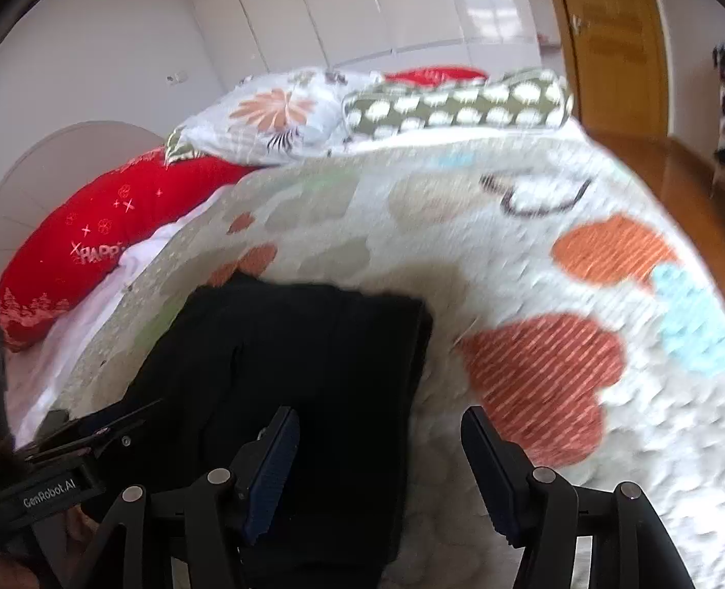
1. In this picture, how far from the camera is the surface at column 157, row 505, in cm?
5.7 centimeters from the camera.
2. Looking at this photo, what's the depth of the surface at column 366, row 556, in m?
Estimated at 0.093 meters.
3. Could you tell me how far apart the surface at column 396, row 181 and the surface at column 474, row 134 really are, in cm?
About 21.1 centimeters apart.
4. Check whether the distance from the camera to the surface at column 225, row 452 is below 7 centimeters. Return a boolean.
False
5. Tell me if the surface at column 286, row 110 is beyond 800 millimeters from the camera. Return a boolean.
False
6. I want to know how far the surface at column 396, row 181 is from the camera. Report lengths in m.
Roughly 0.361 meters from the viewpoint.
